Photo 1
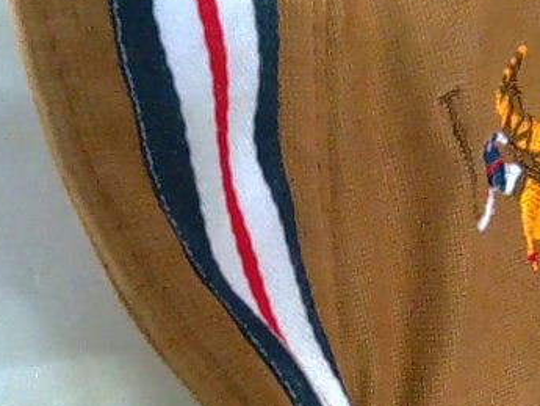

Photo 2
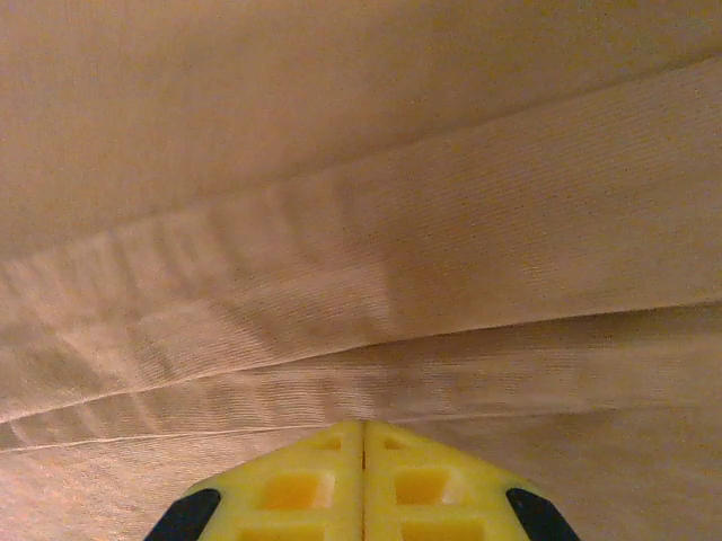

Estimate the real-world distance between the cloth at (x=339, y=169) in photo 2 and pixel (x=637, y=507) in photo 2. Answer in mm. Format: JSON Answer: {"estimate_mm": 98}
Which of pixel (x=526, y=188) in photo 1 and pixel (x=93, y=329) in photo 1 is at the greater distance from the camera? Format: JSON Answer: {"estimate": "pixel (x=526, y=188) in photo 1"}
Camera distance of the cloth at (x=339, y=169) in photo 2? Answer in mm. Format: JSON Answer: {"estimate_mm": 93}
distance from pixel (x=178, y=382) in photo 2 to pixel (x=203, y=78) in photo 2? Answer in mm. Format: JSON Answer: {"estimate_mm": 76}
